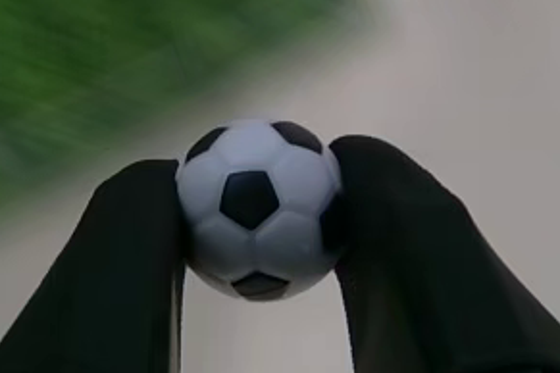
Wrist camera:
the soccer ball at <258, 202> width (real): 1.8 centimetres
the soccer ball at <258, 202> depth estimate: 8.4 centimetres
